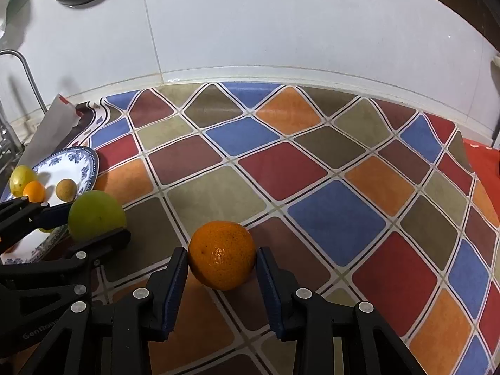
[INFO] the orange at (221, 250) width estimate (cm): 3.7
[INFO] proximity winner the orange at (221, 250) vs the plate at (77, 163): orange
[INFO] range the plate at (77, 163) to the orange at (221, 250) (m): 0.254
